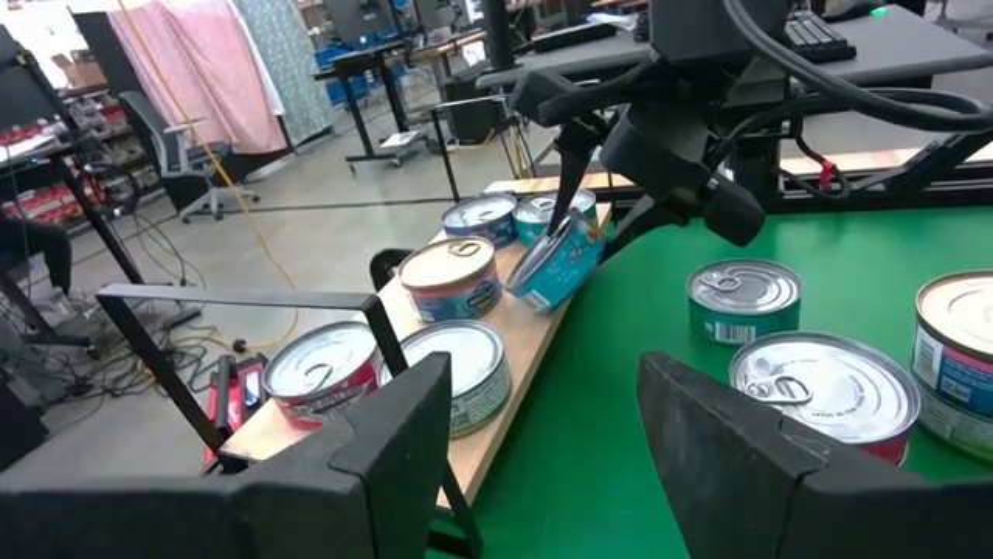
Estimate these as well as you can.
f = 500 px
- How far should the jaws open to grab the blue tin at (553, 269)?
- approx. 4.6 cm
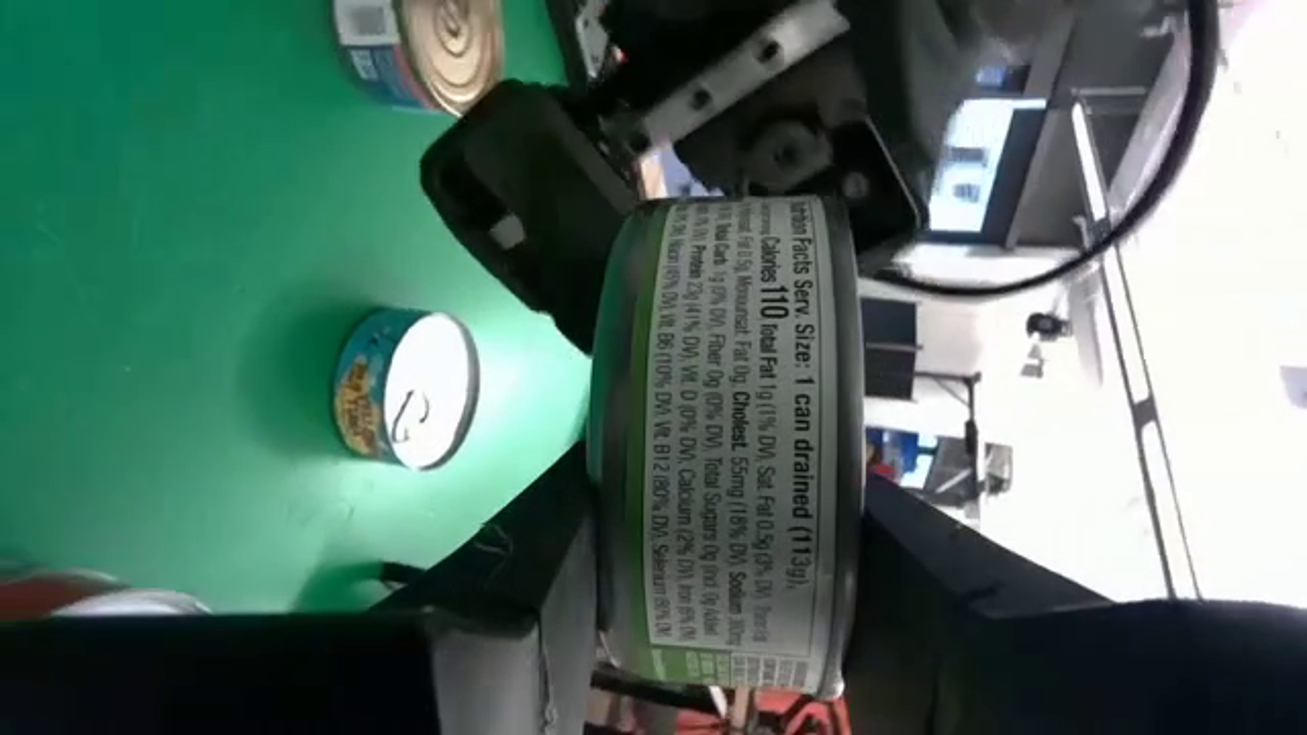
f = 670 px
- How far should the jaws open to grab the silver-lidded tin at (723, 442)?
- approx. 3.4 cm
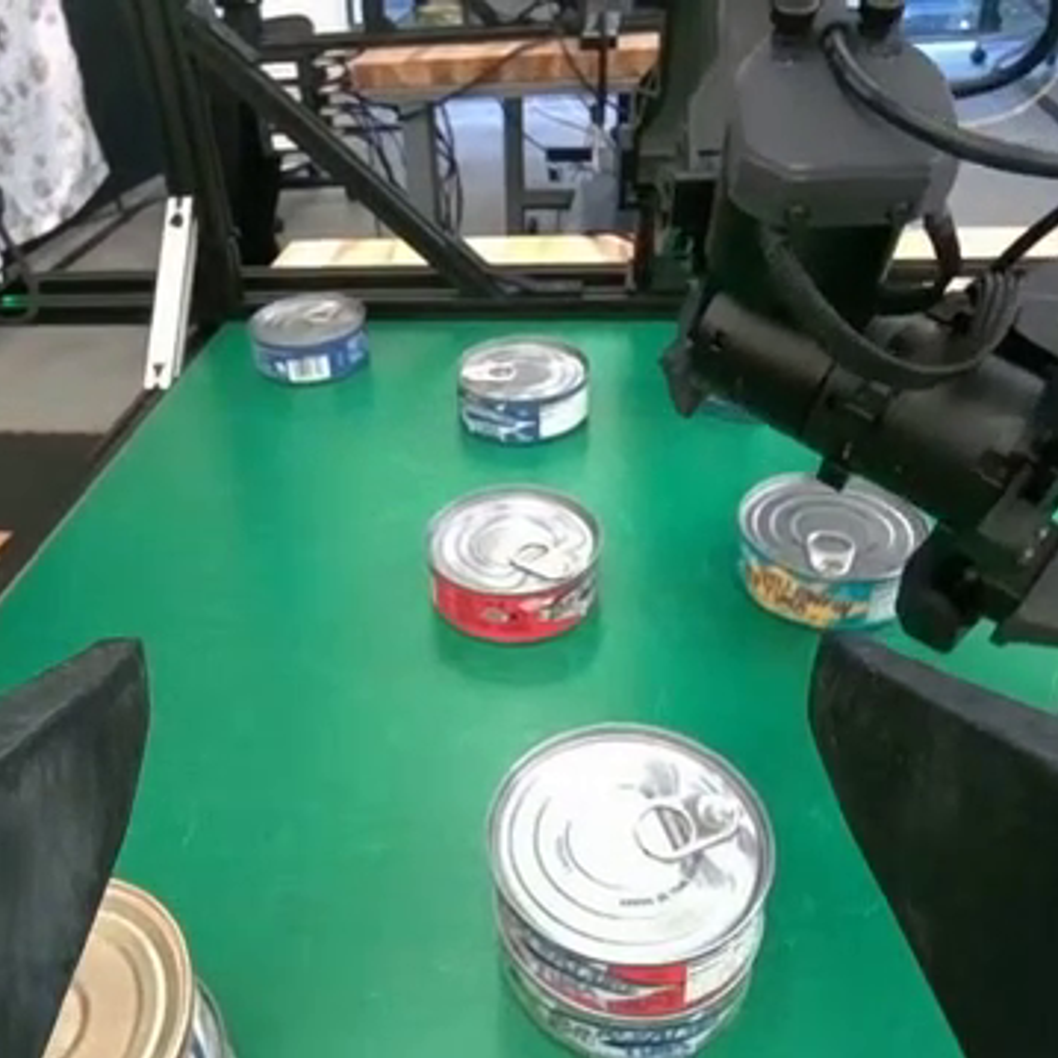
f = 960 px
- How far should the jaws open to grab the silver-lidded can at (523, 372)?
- approx. 7.9 cm
